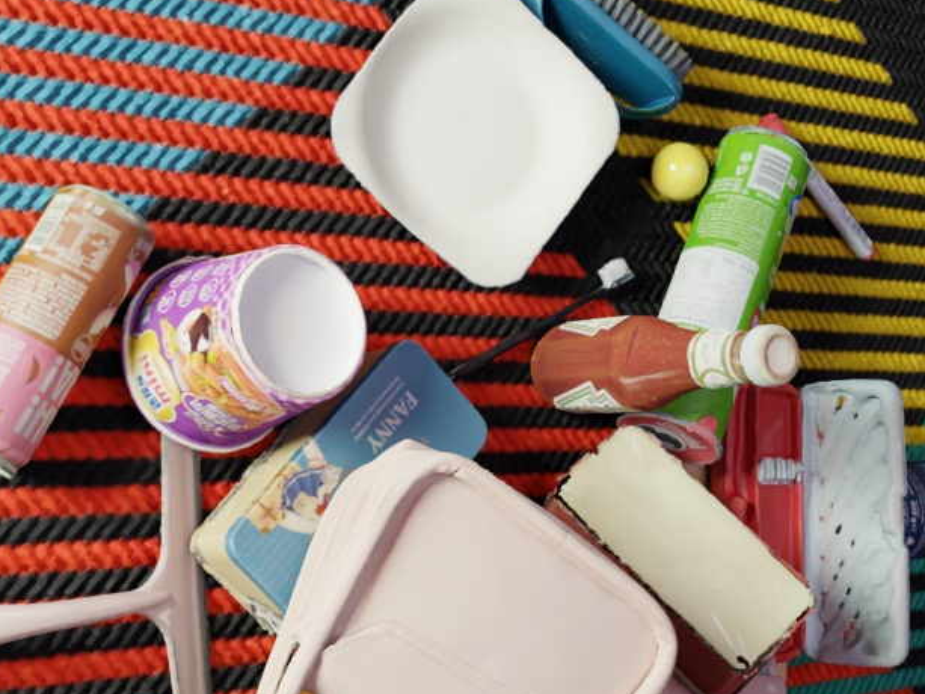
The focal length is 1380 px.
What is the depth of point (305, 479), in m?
0.767
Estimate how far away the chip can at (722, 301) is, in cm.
95.4
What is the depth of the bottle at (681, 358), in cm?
84.3
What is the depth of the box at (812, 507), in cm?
96.8
